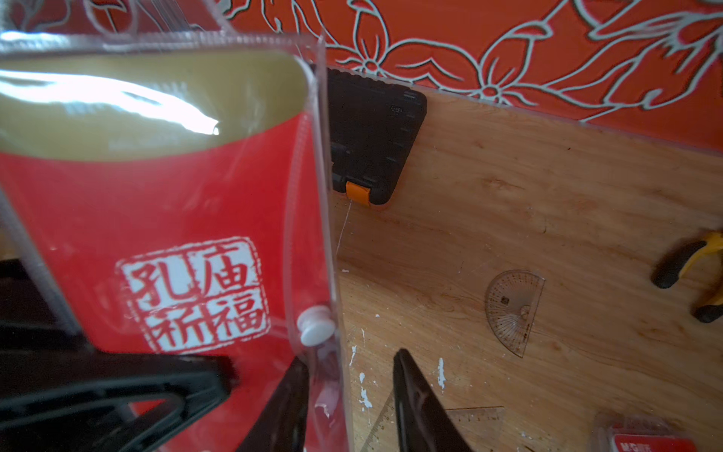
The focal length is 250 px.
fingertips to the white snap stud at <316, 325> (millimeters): 23
